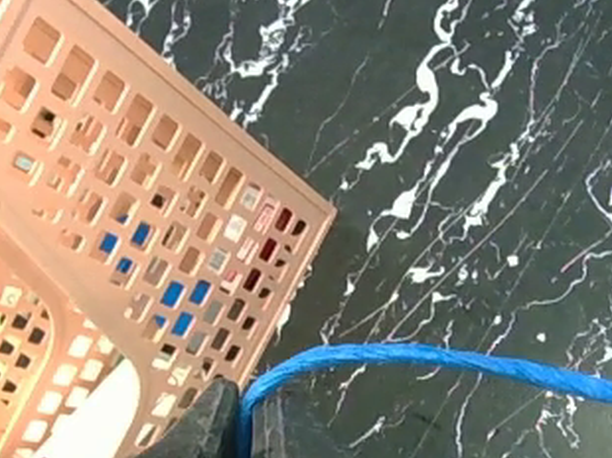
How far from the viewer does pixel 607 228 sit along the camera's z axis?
43.6 cm

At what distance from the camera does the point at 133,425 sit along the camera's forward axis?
0.430 meters

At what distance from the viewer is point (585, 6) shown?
0.488 metres

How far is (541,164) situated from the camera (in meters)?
0.466

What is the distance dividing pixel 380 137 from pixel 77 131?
0.769 feet

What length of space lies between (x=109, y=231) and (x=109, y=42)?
0.088m

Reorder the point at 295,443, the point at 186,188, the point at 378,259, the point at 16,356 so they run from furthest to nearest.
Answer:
the point at 16,356 → the point at 378,259 → the point at 186,188 → the point at 295,443

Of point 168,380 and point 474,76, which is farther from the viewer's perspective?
point 474,76

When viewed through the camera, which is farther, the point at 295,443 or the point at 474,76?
the point at 474,76

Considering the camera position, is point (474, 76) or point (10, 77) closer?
point (10, 77)

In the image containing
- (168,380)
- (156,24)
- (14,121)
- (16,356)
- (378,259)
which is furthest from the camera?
(156,24)

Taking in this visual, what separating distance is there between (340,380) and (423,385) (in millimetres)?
53

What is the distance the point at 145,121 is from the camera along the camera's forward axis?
1.188ft

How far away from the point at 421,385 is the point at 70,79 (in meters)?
0.259

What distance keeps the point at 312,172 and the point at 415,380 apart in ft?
0.533

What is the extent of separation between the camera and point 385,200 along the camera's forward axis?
504 millimetres

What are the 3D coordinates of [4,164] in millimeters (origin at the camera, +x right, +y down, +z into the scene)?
(-120, -25, 309)

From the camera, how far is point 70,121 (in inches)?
12.86

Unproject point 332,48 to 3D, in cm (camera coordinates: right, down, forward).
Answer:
(1.9, -12.7, 56.4)

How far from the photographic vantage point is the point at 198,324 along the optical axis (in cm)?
44.7

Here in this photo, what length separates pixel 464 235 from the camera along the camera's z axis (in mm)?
472

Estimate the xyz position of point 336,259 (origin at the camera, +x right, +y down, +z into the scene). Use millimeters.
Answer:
(20, 21, 506)

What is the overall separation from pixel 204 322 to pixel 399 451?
13.6cm
